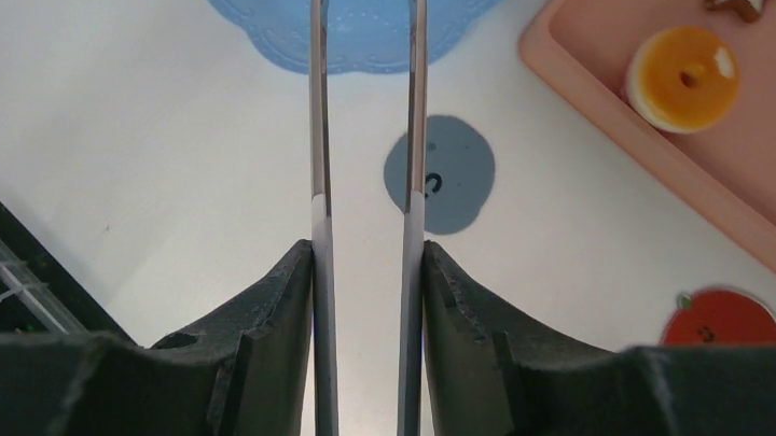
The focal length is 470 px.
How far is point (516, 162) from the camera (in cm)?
35.3
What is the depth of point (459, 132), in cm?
35.8
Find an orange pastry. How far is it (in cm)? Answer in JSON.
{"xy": [683, 70], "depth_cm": 29.6}
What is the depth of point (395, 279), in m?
0.357
